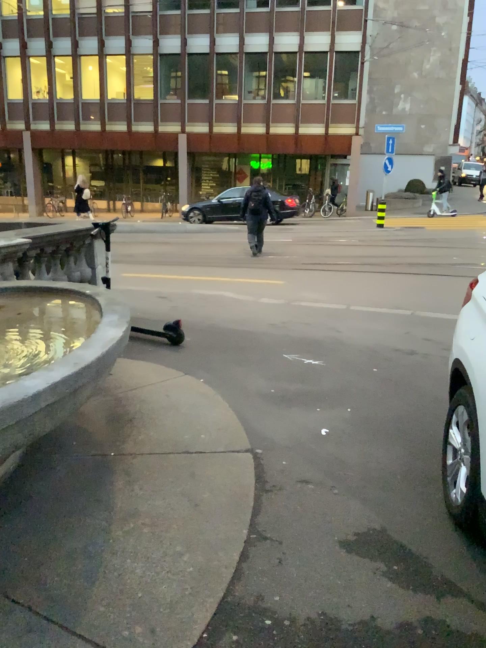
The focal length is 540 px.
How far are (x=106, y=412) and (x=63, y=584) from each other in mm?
1567

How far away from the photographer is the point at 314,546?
7.78ft

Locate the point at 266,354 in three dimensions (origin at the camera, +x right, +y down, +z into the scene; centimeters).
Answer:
(22, 34, 489)

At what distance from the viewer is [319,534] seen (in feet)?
8.07

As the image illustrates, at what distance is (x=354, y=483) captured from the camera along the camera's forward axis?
2.88 metres

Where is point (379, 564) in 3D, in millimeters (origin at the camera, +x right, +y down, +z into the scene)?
(580, 1043, 2273)

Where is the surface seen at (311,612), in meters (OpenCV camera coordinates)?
(0.26, 1.10, 2.01)

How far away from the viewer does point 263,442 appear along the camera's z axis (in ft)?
10.8

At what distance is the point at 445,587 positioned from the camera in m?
2.16

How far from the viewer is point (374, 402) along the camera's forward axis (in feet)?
12.7

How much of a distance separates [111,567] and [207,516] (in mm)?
520

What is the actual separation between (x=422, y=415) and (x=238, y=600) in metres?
2.08

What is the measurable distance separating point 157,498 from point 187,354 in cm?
226

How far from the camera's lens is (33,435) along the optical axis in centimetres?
220

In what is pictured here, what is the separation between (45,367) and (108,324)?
670mm

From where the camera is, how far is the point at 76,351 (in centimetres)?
239

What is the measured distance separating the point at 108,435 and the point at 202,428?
1.93 ft

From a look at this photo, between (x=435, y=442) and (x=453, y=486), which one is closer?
(x=453, y=486)

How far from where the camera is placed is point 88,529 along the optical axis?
2.43 m
